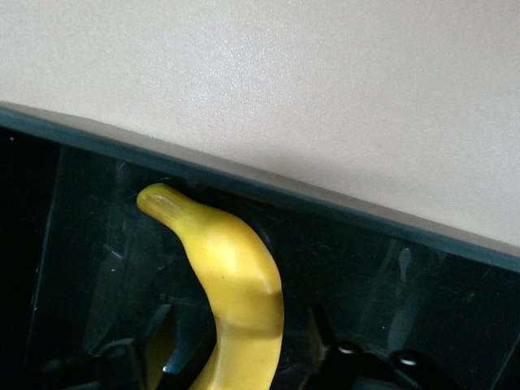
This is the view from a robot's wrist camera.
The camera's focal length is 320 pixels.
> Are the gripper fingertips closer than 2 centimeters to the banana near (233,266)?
no
